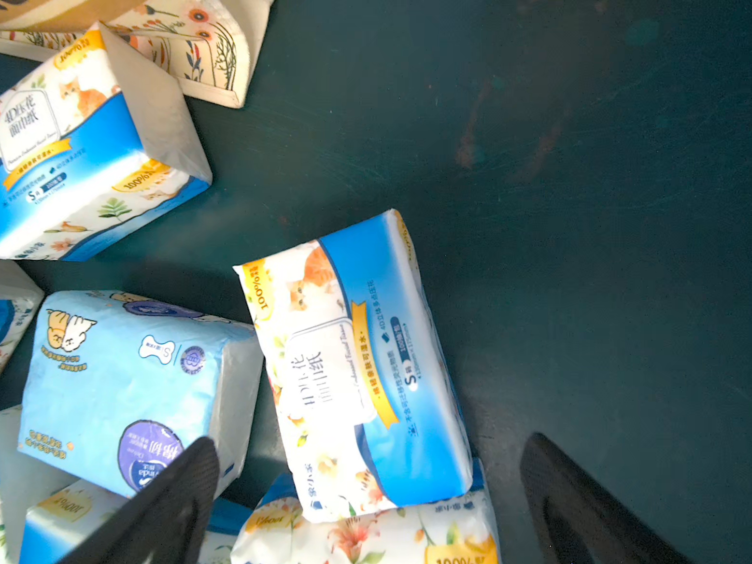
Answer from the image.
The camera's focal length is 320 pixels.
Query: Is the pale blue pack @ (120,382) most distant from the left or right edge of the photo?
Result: right
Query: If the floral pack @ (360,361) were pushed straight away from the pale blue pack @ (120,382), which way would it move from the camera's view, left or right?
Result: right
